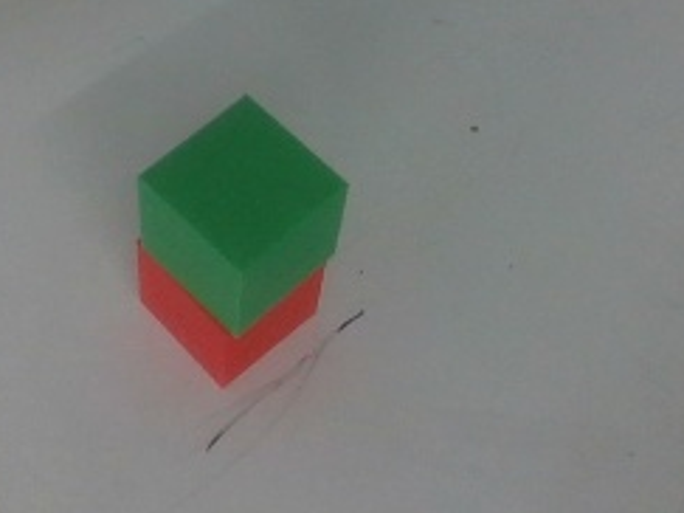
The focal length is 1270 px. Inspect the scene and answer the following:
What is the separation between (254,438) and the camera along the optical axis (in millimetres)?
482

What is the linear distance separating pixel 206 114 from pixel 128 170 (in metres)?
0.045

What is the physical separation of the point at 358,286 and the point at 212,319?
0.268 feet

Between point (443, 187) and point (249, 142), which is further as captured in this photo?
point (443, 187)

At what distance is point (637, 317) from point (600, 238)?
0.038 m

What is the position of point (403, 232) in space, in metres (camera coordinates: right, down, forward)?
(0.026, -0.010, 0.530)

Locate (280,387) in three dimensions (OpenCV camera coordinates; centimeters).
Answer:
(-2.4, 5.0, 49.3)

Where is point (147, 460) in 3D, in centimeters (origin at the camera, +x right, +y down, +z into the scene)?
(-7.2, 7.5, 47.6)

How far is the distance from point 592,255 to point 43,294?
224mm

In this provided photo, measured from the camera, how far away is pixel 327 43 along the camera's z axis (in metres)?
0.575

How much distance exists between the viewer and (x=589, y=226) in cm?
53.7

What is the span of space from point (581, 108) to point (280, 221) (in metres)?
0.206

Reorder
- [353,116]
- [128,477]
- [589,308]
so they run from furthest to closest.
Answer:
1. [353,116]
2. [589,308]
3. [128,477]

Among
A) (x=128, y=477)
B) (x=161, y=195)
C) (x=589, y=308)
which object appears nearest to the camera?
(x=161, y=195)

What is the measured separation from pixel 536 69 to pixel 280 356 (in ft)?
0.603

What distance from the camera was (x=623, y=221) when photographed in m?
0.539

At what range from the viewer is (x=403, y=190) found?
1.771 feet

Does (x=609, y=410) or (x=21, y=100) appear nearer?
(x=609, y=410)

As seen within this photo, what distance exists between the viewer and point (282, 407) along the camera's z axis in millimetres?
489

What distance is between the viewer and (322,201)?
1.374ft

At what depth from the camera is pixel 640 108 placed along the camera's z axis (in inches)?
22.35

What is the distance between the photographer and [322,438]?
19.06 inches
